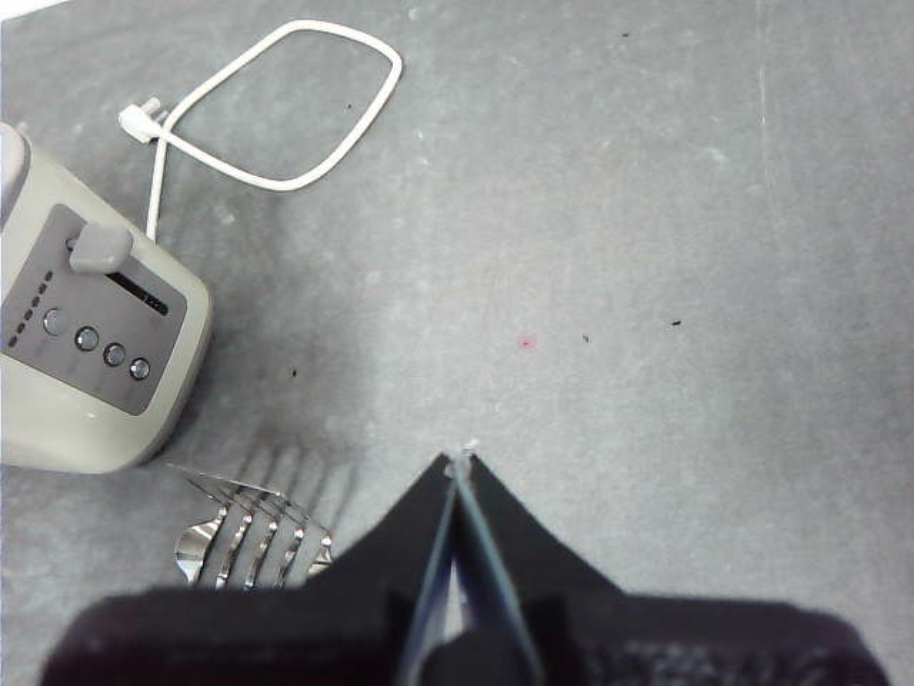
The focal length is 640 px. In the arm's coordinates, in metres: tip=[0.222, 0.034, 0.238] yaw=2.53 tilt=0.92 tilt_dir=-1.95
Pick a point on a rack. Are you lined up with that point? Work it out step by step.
Rack: pixel (250, 530)
Spot straight below the gripper: (591, 608)
Error right in the picture ≈ -0.200 m
Error up in the picture ≈ 0.048 m
Picture right, in the arm's axes = (cos(yaw), sin(yaw)) = (cos(2.53), sin(2.53)) = (-0.819, 0.574)
Picture up, in the arm's axes = (-sin(yaw), cos(yaw)) = (-0.574, -0.819)
Move = error right × picture right + error up × picture up = -0.200 × (-0.819, 0.574) + 0.048 × (-0.574, -0.819) = (0.136, -0.154) m
Goal = tip + move = (0.222, 0.034) + (0.136, -0.154) = (0.358, -0.120) m
Distance to move = √(0.136² + (-0.154)²) = 0.205 m
Lined up (within 0.02 m)? 0.205 ≥ 0.02, so no
